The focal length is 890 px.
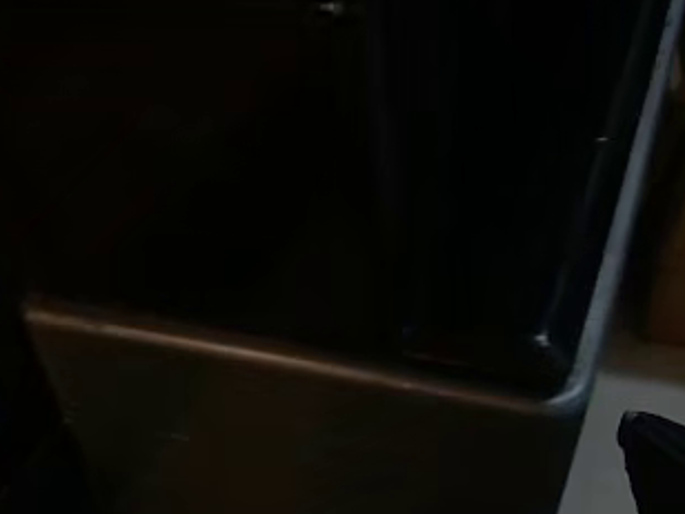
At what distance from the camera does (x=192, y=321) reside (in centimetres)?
9.7

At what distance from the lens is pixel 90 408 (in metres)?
0.094

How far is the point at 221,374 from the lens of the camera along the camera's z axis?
9.8 cm

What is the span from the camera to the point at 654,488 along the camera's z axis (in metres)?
0.095

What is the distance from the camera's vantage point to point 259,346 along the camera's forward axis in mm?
98

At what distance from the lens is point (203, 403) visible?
9.9 cm

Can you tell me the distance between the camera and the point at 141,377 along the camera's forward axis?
9.4 cm

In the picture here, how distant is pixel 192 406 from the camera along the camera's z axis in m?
0.098

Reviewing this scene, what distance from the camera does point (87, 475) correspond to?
0.324 feet
